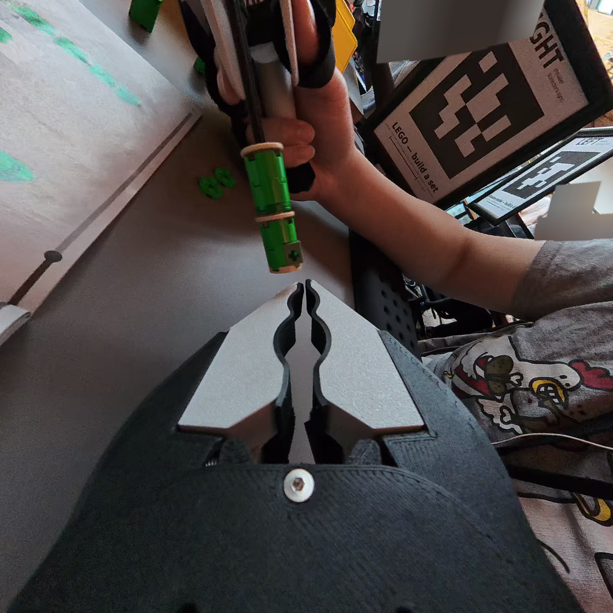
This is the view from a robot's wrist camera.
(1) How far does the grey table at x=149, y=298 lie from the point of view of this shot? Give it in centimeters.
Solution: 12.3 centimeters
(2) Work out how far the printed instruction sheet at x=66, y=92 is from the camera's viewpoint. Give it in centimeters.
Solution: 13.2 centimeters
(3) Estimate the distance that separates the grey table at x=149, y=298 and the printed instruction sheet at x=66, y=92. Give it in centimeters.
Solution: 11.7 centimeters
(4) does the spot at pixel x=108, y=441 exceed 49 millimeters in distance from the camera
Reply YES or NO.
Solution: YES
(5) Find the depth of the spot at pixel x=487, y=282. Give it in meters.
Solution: 0.321 meters
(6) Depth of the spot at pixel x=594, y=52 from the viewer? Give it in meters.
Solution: 0.363 meters
